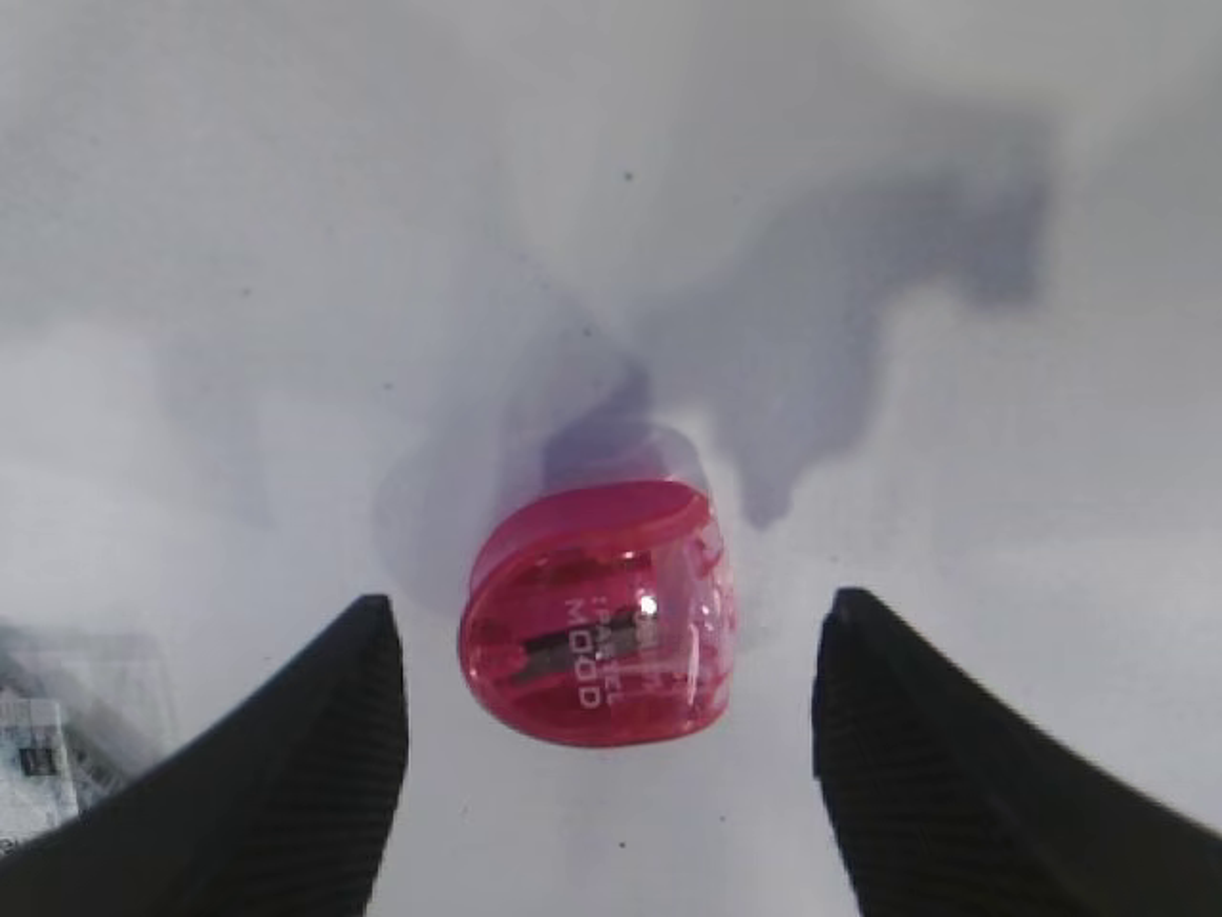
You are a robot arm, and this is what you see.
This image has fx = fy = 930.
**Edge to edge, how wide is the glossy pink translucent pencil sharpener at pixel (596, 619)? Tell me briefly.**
Best guess: 0.040 m.

